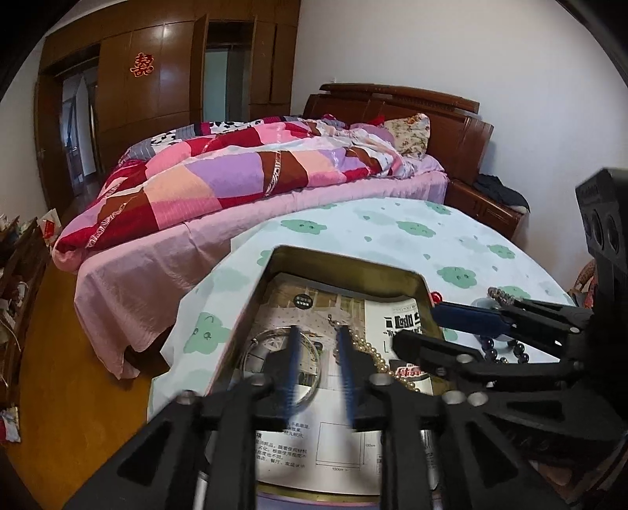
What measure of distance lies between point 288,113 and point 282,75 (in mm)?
614

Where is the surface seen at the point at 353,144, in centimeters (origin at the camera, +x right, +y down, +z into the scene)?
(20.4, -68.9, 119.0)

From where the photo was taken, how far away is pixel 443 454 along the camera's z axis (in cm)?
5.0

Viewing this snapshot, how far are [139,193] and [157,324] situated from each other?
421 mm

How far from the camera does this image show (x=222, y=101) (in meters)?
2.887

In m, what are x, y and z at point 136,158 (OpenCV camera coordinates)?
(-1.083, -0.676, 1.037)

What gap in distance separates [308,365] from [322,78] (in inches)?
125.32

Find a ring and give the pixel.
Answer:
[251,341]

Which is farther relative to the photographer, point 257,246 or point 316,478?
point 257,246

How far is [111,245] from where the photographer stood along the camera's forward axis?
0.501 m

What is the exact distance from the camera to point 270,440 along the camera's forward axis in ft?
0.404

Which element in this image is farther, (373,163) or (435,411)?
(373,163)

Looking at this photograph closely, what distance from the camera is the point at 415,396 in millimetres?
72

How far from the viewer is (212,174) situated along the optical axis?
66.7 centimetres

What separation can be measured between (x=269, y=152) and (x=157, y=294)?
0.641 meters

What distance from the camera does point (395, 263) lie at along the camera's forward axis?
0.304 metres

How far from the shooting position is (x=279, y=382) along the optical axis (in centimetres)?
8.0

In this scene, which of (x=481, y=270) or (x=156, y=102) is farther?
(x=156, y=102)
